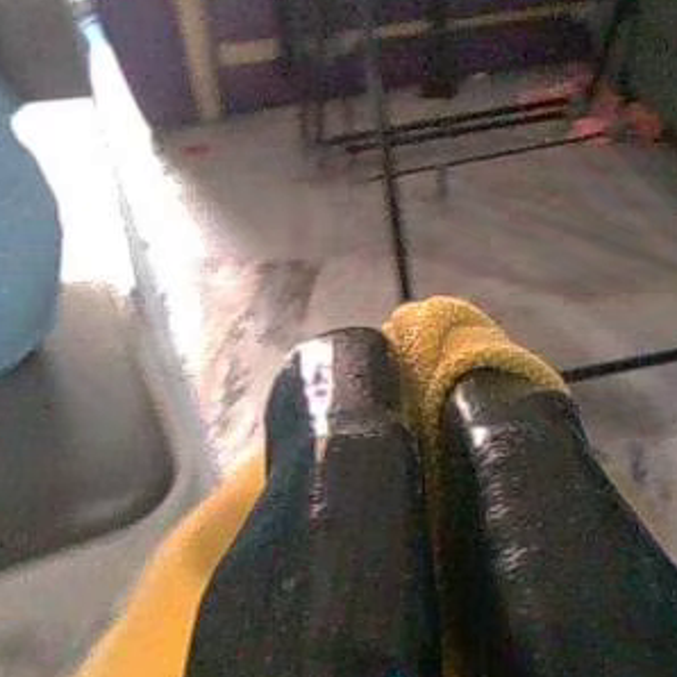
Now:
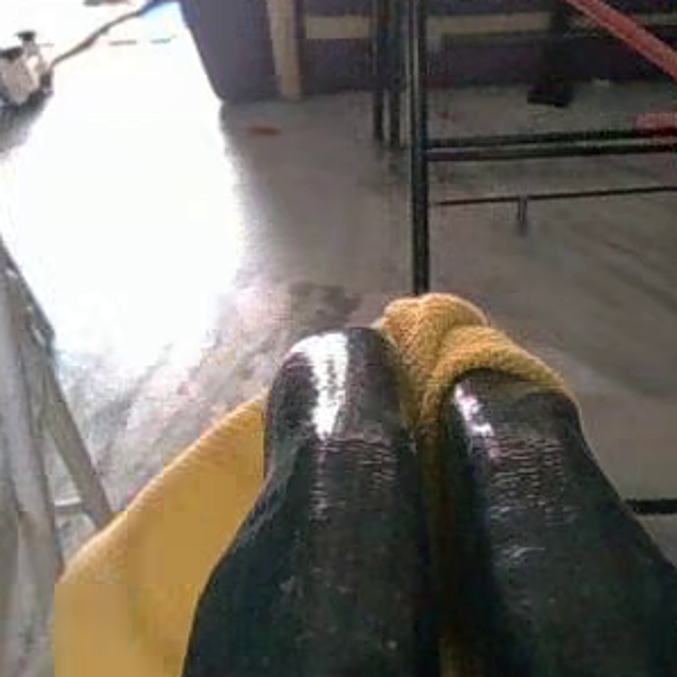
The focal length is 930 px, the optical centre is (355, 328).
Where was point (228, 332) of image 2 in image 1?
[212, 309]
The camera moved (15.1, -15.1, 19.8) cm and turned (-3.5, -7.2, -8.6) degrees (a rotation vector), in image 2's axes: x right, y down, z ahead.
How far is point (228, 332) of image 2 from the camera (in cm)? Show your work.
Match in image 1: (212, 309)
Lens distortion: small
Corrected for the turn = (212, 309) rotated by (3.5, 7.2, 8.6) degrees = (338, 240)
Shift in x = 338 - 228 = 110 px
Pixels from centre = 338 - 355 = -17 px
Depth = (focal length * move right - pixels from centre * move ahead) / shift = (930 * 15.1 - (-17) * 19.8) / 110 = (14043 - (-336.6)) / 110 = 14379.6 / 110 = 130.7 cm
